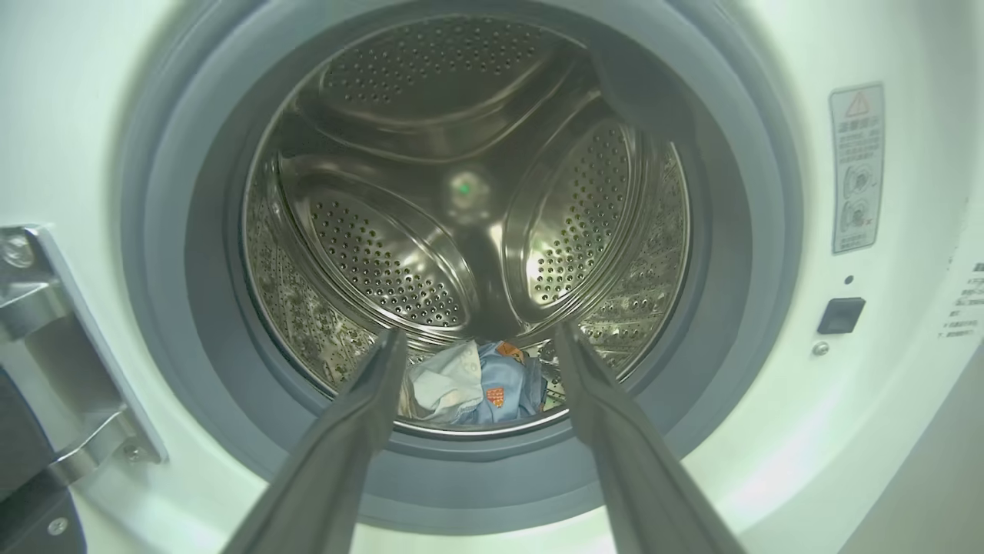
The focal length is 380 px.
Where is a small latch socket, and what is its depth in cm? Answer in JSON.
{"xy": [839, 313], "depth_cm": 19.7}
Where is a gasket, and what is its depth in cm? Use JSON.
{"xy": [723, 231], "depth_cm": 19.2}
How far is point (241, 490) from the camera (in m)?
0.221
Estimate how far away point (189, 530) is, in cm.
22.3
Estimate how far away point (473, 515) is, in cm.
25.3
